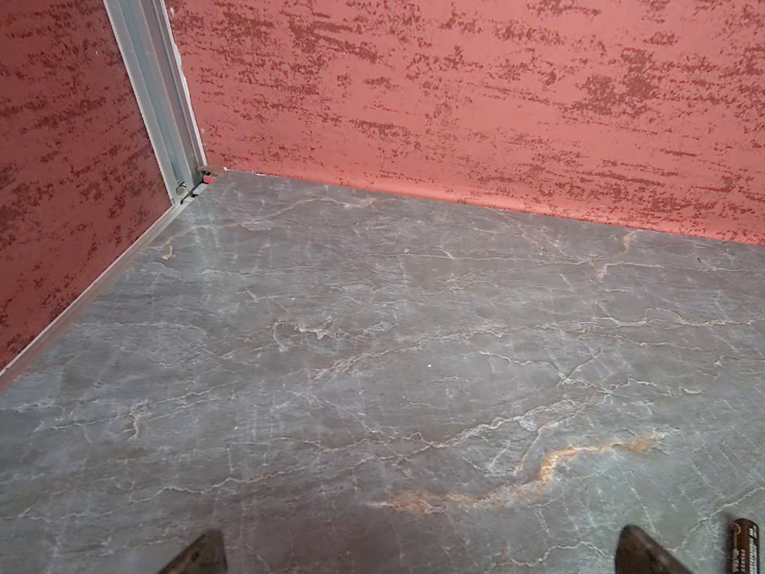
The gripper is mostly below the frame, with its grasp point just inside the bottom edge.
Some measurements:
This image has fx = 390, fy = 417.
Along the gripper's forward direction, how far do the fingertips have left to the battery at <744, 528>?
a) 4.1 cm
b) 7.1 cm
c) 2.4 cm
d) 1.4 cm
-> b) 7.1 cm
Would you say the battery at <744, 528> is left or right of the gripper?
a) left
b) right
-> b) right
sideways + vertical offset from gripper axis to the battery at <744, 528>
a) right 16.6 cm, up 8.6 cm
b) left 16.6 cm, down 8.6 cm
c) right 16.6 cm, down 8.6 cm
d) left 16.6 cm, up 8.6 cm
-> c) right 16.6 cm, down 8.6 cm
